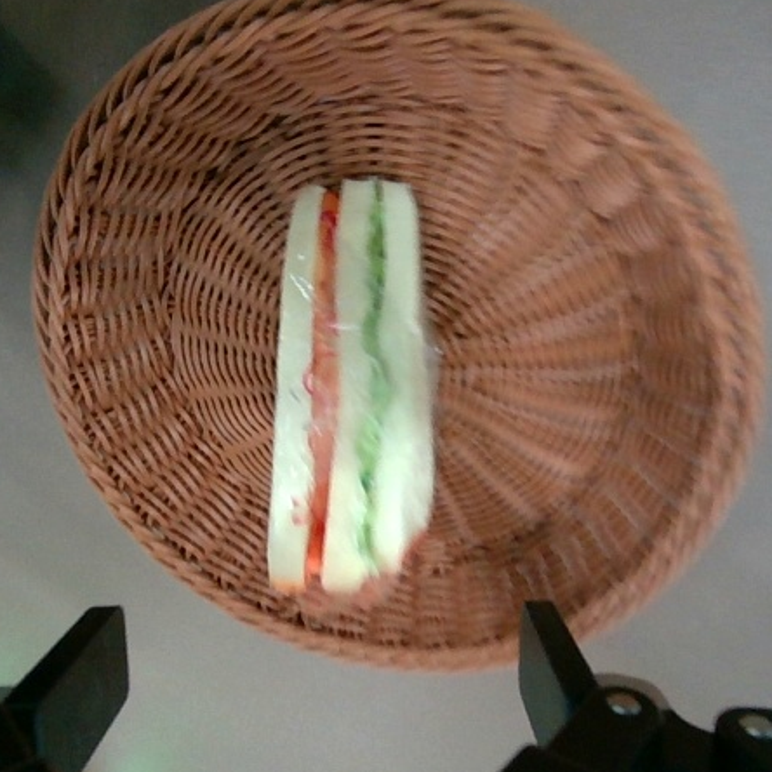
Query: Tell me which way the round reddish-brown wicker basket at [592, 289] should move sideways to be centred in the frame.
Result: left
Query: where is the round reddish-brown wicker basket at [592, 289] relative to the sandwich at [352, 419] in camera left/right, up/down, forward/back terms? Give it in cm.
Result: right: 9.3, then up: 5.1, then forward: 6.0
Query: Estimate the width of the sandwich at [352, 419]: is it above 10 cm? (yes/no)
Result: no
